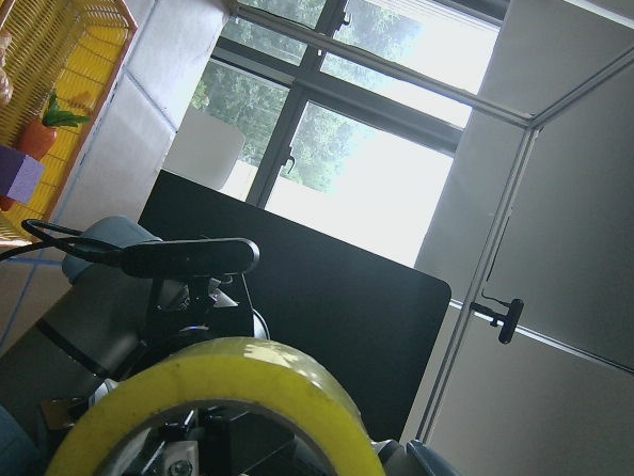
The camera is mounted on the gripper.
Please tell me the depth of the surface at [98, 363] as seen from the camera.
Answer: Roughly 38.1 cm.
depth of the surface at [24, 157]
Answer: Looks like 66.5 cm.
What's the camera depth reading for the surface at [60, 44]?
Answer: It's roughly 74.3 cm from the lens.
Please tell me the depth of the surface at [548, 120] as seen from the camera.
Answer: Depth: 131.7 cm.
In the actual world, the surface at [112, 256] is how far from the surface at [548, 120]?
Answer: About 126.5 cm.
